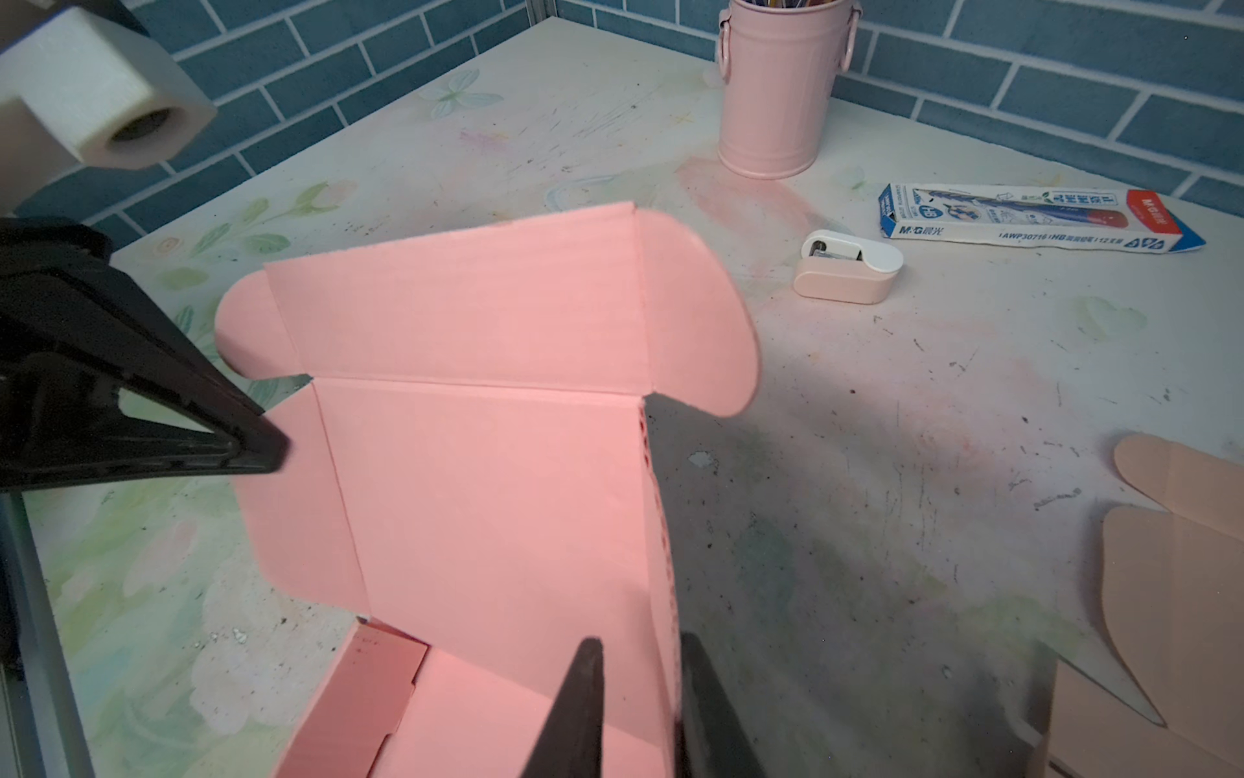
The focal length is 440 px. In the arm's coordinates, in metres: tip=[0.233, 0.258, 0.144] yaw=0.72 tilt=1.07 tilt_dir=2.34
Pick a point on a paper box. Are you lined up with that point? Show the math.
Paper box: at (485, 471)
Going straight down, the gripper lands at: (642, 677)
Error right in the picture ~ -0.046 m
Error up in the picture ~ 0.051 m
Picture right, in the arm's axes = (cos(yaw), sin(yaw)) = (cos(0.72), sin(0.72)) = (0.752, 0.659)
Picture up, in the arm's axes = (-sin(yaw), cos(yaw)) = (-0.659, 0.752)
Move = error right * picture right + error up * picture up = -0.046 * (0.752, 0.659) + 0.051 * (-0.659, 0.752) = (-0.068, 0.008) m
New position = tip + move = (0.233, 0.258) + (-0.068, 0.008) = (0.165, 0.266) m
Distance to move = sqrt((-0.068)**2 + 0.008**2) = 0.068 m
Lined up (within 0.02 m)? 0.068 >= 0.02, so no
